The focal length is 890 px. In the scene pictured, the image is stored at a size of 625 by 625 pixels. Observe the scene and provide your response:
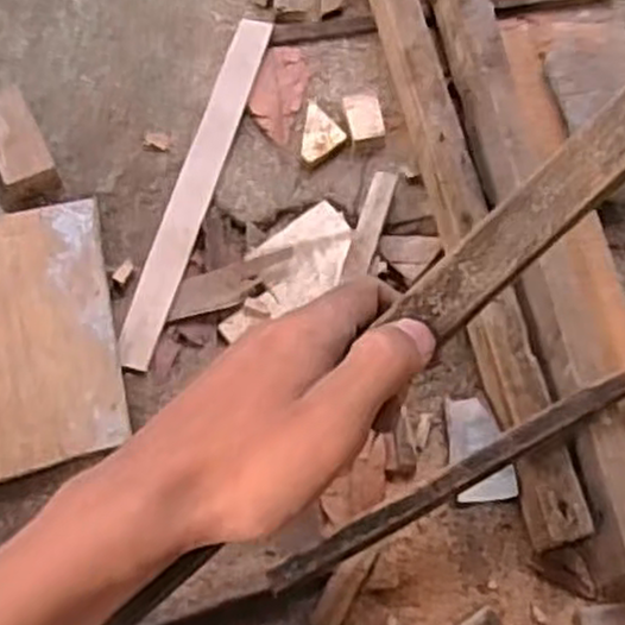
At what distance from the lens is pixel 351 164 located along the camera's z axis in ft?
3.175

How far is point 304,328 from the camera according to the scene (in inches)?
12.72

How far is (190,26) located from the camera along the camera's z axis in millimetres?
1035

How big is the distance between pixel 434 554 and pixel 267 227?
1.216 ft

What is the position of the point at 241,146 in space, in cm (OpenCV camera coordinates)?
(-7.6, -18.1, 96.2)

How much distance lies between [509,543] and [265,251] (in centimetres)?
37.2

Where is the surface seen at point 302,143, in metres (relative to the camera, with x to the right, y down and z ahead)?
(-0.011, -0.186, 0.967)

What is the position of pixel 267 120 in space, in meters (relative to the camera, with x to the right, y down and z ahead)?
(-0.049, -0.213, 0.978)

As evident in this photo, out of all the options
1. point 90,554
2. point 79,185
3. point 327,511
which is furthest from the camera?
point 79,185

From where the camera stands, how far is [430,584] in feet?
2.616

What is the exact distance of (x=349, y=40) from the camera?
1.025 metres

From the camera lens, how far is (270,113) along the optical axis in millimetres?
983

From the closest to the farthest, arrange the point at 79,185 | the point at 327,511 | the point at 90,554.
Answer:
1. the point at 90,554
2. the point at 327,511
3. the point at 79,185

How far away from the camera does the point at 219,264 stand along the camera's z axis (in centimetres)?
92.6

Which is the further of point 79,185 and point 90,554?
point 79,185

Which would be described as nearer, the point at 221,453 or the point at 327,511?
the point at 221,453

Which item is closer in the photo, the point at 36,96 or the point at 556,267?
the point at 556,267

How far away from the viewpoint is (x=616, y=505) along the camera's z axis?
2.499ft

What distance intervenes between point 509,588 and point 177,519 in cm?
58.0

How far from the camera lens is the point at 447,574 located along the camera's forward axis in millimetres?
802

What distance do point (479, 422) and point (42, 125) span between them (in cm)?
56.0

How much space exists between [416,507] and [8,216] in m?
0.509

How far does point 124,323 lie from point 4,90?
297mm
